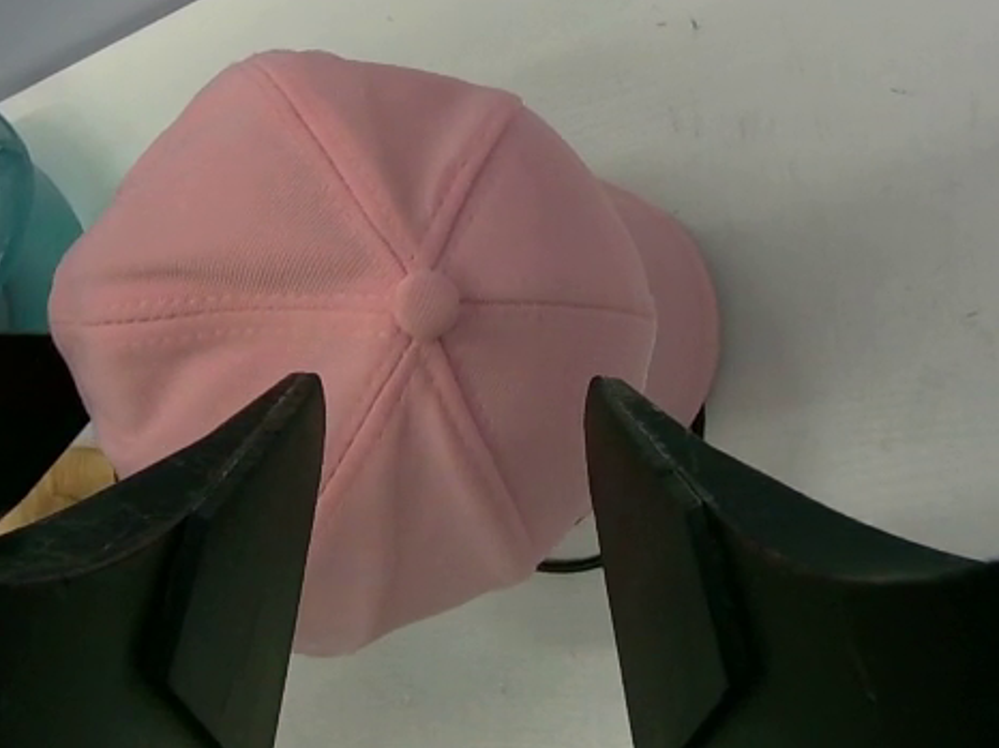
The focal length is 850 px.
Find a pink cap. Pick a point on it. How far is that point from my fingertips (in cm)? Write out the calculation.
Where the fingertips would meet: at (437, 380), depth ~ 14.9 cm
Pink cap: at (384, 232), depth ~ 18.7 cm
Forward = object depth - fingertip depth = 18.7 - 14.9 = 3.8 cm
Right of the fingertips ~ -1.2 cm
Down from the fingertips ~ -2.8 cm
Straight-line distance = sqrt(forward**2 + right**2 + down**2) = sqrt(3.8**2 + (-1.2)**2 + (-2.8)**2) = 4.9 cm
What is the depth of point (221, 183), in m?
0.201
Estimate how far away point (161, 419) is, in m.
0.201
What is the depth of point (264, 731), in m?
0.107
